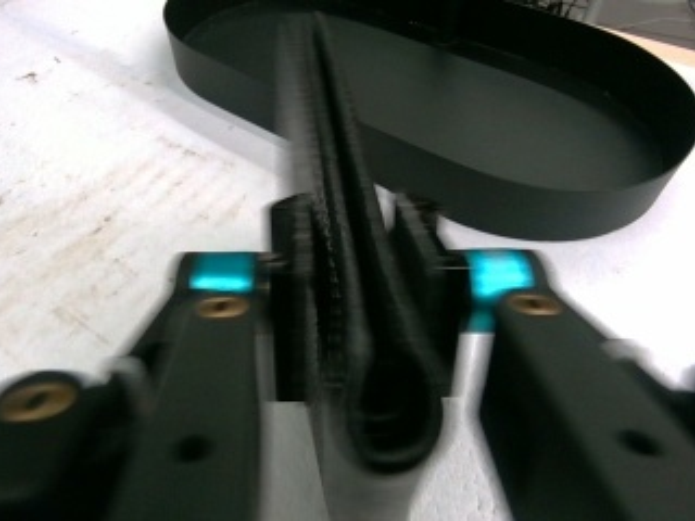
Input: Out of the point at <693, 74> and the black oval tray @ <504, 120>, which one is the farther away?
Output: The point at <693, 74>, by depth.
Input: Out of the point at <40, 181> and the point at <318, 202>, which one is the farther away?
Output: The point at <40, 181>, by depth.
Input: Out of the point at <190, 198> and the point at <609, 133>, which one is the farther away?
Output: The point at <609, 133>, by depth.
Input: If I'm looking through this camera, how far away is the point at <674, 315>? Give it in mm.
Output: About 187 millimeters from the camera.
